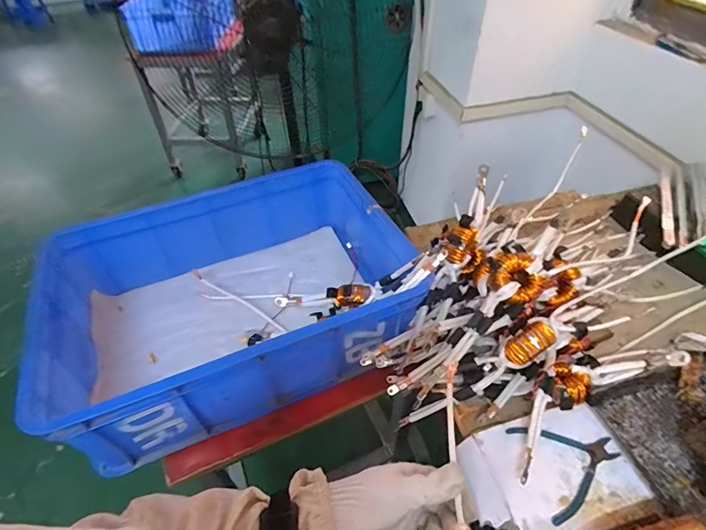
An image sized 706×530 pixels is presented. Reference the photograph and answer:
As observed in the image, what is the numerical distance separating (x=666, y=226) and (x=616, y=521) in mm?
609

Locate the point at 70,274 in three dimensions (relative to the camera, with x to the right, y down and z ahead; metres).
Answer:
(-0.551, 0.018, 0.769)

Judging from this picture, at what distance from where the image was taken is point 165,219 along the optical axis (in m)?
0.80

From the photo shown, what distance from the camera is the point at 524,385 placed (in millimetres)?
639

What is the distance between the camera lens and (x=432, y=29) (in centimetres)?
147.0

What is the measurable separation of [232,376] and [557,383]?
49.7 cm

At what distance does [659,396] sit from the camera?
635 mm

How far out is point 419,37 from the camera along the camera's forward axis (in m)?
1.49

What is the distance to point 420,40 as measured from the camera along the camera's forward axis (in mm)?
1491

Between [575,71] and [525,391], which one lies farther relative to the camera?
[575,71]

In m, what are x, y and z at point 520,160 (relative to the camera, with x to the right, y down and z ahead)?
(0.582, -0.362, 1.408)

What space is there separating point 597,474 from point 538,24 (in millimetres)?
1245

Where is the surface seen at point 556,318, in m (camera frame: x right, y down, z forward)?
(0.316, 0.084, 0.627)

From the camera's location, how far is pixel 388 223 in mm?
833

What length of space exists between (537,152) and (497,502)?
117.9cm

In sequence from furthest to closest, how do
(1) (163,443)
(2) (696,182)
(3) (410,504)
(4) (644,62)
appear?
(4) (644,62) → (2) (696,182) → (1) (163,443) → (3) (410,504)

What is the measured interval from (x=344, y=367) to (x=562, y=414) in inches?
14.01

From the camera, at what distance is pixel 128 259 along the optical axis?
81.7 cm

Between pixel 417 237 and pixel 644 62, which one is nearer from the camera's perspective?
pixel 417 237

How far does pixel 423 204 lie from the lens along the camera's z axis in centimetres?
176.2

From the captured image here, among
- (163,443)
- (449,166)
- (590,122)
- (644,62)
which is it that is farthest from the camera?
(449,166)

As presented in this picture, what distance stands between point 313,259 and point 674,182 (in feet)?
2.81

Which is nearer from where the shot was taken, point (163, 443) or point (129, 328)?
point (163, 443)
